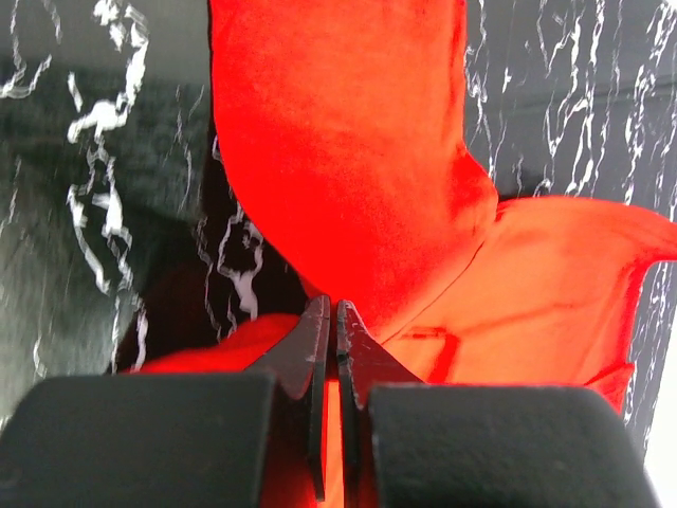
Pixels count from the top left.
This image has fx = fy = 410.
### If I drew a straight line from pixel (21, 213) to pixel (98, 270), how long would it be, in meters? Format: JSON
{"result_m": 0.035}

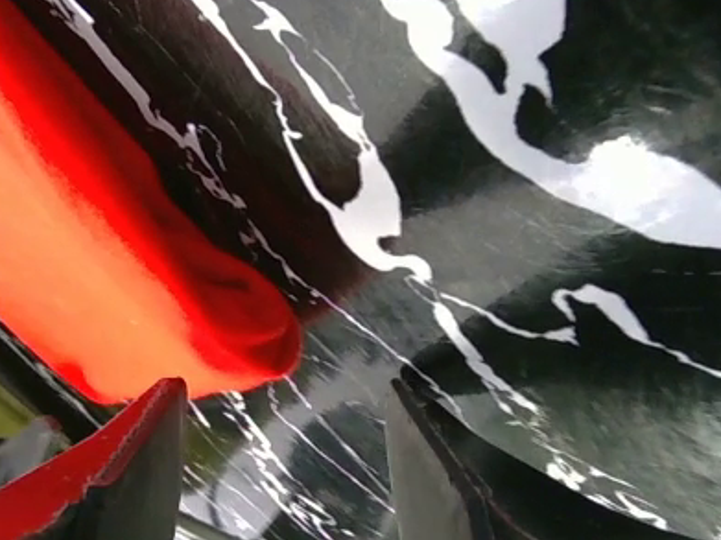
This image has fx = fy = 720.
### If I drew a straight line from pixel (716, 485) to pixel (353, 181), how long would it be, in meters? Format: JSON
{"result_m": 0.070}

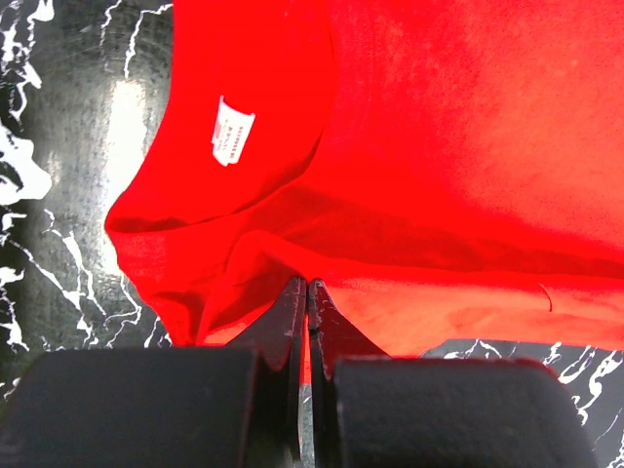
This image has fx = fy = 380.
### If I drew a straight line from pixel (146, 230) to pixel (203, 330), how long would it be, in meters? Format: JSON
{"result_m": 0.067}

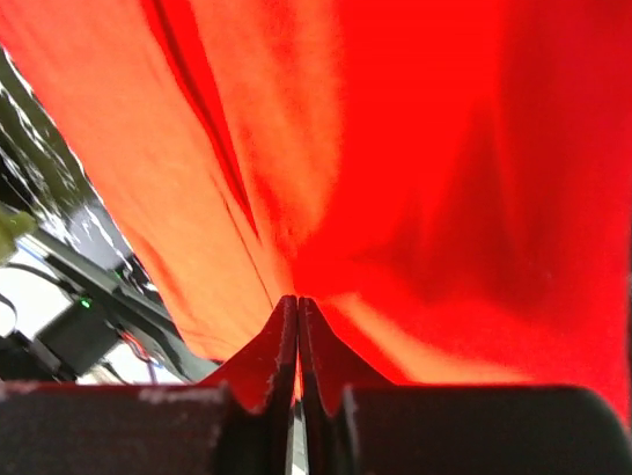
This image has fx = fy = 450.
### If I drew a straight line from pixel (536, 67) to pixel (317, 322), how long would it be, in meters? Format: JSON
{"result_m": 0.075}

